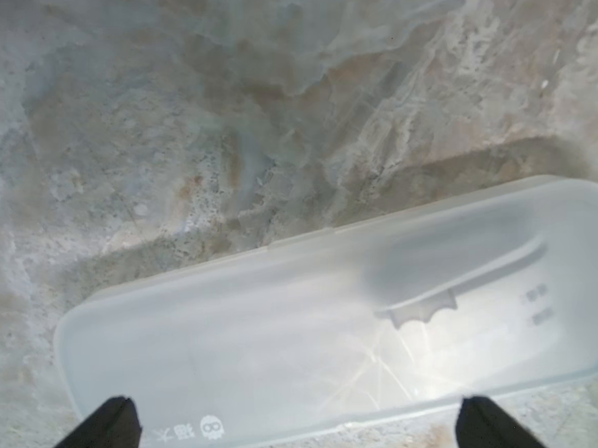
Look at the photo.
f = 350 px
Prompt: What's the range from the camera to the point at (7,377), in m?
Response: 0.164 meters.

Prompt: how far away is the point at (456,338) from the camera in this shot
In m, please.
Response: 0.145 meters.

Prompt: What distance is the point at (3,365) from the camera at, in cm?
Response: 16.3 centimeters.

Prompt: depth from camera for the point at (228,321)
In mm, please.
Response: 149 millimeters.

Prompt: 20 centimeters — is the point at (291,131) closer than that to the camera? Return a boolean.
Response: True

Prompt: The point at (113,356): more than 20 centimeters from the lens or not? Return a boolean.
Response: False

